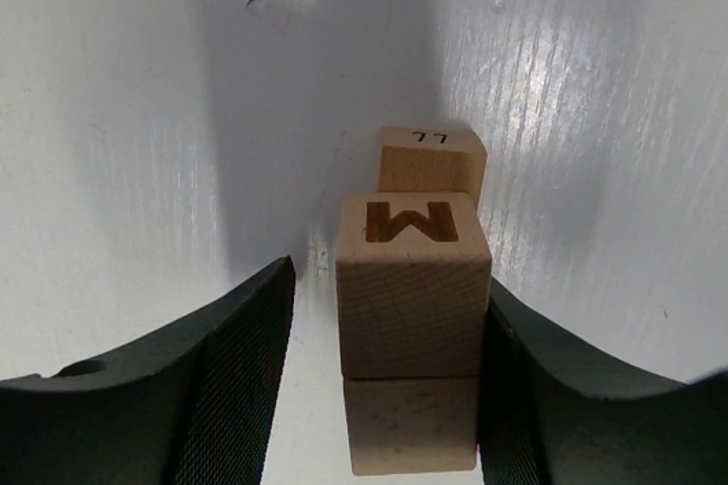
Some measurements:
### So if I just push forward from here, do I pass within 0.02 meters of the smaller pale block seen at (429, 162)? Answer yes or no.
No.

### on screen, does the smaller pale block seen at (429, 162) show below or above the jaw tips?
Above.

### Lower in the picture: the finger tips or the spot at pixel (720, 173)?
The finger tips.

